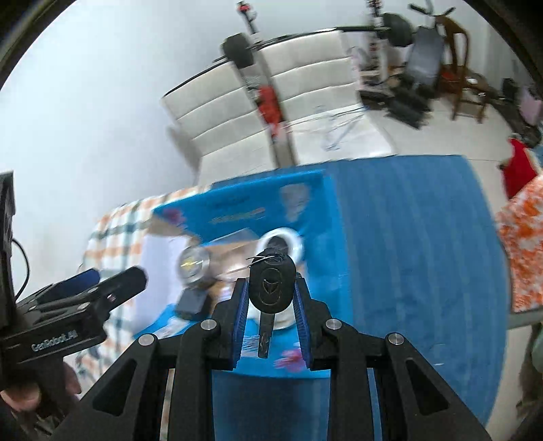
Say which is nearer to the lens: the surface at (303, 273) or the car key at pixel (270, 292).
car key at pixel (270, 292)

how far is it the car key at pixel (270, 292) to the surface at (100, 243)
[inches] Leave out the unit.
28.6

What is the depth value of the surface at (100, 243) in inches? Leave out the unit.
21.5

